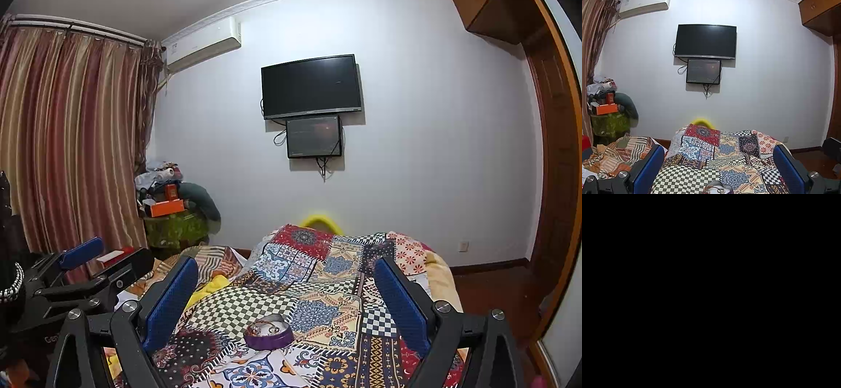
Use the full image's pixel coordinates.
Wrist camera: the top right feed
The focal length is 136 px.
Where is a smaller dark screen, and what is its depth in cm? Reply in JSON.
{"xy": [703, 71], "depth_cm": 152.6}
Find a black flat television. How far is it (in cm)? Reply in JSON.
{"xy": [705, 41], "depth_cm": 147.0}
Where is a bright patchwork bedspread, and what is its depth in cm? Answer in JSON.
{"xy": [725, 164], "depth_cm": 61.7}
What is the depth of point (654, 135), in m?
1.708
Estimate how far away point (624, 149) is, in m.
0.899
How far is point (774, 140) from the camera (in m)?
0.937
